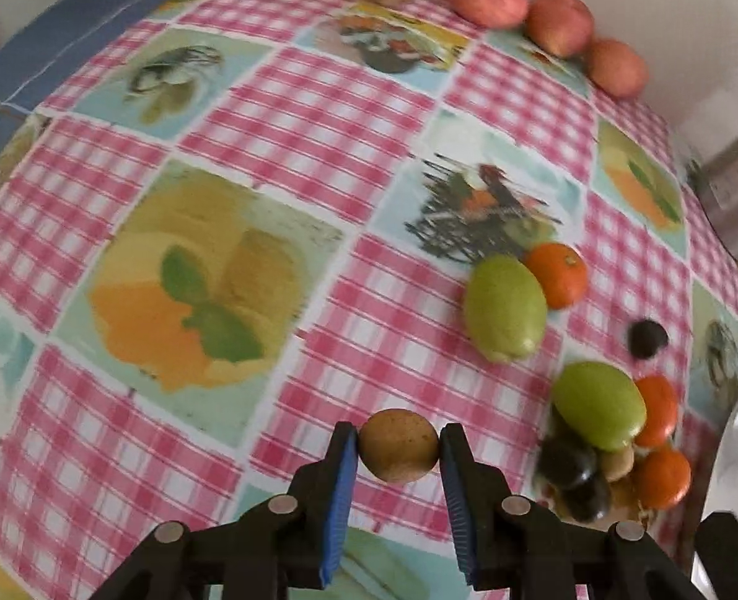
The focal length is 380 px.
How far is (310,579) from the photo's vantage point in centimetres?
5.8

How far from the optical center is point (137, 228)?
17.1cm

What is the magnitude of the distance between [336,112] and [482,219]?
0.11 metres

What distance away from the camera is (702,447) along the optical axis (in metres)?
0.18

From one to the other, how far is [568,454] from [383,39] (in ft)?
1.03

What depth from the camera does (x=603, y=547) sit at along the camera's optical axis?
5.4 cm

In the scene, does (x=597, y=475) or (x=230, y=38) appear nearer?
(x=597, y=475)

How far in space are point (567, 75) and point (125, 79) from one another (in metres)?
0.40

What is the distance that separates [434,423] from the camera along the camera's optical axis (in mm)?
163

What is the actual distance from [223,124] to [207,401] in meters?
0.16

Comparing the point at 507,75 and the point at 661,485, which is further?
the point at 507,75

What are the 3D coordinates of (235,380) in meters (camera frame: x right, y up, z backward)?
(-0.058, -0.034, -0.155)

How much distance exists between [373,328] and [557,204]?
15.5 cm

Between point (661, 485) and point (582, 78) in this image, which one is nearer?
point (661, 485)

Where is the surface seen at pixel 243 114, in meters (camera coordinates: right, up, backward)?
(-0.079, 0.116, -0.208)

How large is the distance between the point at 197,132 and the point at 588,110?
325mm

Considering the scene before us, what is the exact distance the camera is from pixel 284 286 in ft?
0.57

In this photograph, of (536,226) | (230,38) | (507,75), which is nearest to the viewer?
(536,226)

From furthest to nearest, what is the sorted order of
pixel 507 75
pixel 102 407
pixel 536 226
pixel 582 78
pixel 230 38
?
1. pixel 582 78
2. pixel 507 75
3. pixel 230 38
4. pixel 536 226
5. pixel 102 407

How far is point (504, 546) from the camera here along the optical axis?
0.195ft

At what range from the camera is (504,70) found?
272 millimetres

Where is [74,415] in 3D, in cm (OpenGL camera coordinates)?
(-14.0, -4.9, -13.3)

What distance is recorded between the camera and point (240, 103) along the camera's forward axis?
21.1 centimetres
